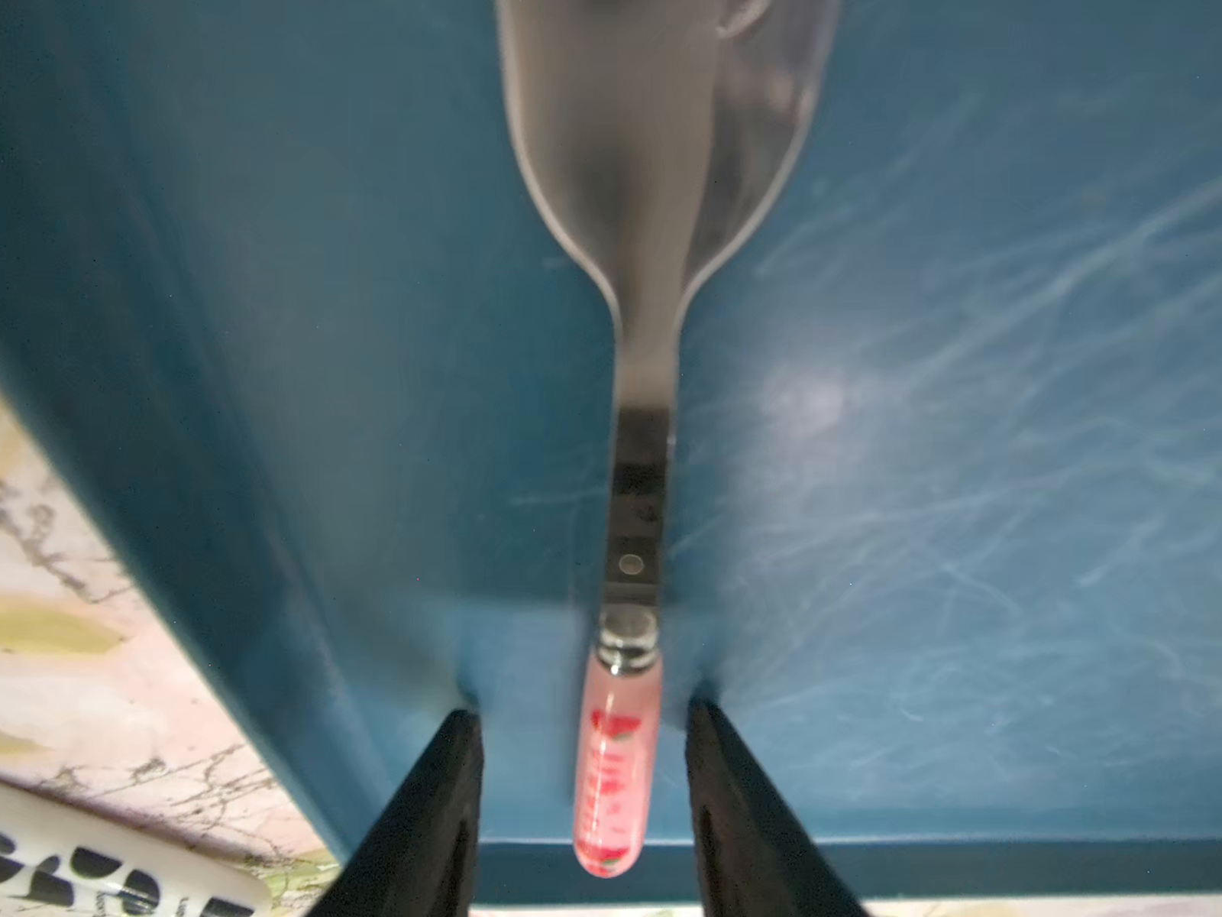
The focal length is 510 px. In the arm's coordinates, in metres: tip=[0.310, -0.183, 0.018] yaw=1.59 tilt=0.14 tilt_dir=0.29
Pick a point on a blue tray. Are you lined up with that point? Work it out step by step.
Blue tray: at (997, 533)
Where the gripper would land: (585, 739)
Offset right in the image ≈ 0.055 m
Offset up in the image ≈ 0.048 m
Image right, in the arm's axes = (cos(yaw), sin(yaw)) = (cos(1.59), sin(1.59)) = (-0.019, 1.000)
Image up, in the arm's axes = (-sin(yaw), cos(yaw)) = (-1.000, -0.019)
Move = offset right * image right + offset up * image up = 0.055 * (-0.019, 1.000) + 0.048 * (-1.000, -0.019) = (-0.049, 0.054) m
New position = tip + move = (0.310, -0.183) + (-0.049, 0.054) = (0.261, -0.129) m
Length of the move = sqrt((-0.049)^2 + 0.054^2) = 0.073 m
Lined up (within 0.02 m)? 0.073 >= 0.02, so no
